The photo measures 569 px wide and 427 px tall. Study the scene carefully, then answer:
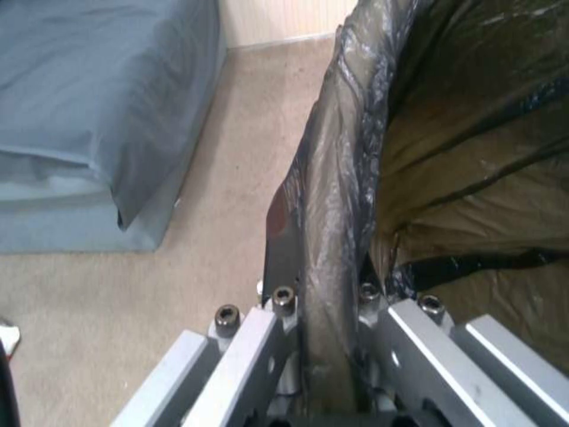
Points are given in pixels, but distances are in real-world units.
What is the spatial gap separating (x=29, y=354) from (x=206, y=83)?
65.9 centimetres

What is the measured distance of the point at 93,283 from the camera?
682 mm

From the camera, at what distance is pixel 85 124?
47.0 cm

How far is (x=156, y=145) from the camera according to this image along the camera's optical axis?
593mm

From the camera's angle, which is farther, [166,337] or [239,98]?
[239,98]

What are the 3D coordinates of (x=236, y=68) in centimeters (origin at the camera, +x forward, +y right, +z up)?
(112.2, -17.9, 44.1)

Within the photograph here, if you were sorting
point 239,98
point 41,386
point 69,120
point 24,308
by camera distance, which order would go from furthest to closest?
point 239,98 → point 24,308 → point 41,386 → point 69,120

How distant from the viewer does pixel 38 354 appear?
605mm

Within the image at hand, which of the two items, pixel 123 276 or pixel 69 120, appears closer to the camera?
pixel 69 120

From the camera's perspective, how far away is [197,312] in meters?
0.597

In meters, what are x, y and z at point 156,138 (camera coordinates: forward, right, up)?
(0.597, -0.261, 0.126)

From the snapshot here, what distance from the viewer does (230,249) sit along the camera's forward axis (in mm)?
670

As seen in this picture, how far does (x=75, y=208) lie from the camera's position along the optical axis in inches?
24.26

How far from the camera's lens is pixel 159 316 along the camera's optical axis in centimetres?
60.6

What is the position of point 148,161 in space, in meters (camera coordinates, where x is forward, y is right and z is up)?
(0.572, -0.266, 0.086)

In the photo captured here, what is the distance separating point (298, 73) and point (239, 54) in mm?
292

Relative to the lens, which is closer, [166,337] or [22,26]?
[166,337]

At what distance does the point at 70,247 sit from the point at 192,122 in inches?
15.77

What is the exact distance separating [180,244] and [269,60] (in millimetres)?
689

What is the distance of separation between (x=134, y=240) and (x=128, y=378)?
24.3cm

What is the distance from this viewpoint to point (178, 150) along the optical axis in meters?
0.685

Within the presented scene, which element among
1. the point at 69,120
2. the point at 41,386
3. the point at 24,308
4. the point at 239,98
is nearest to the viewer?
the point at 69,120

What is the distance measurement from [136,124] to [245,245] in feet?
0.950
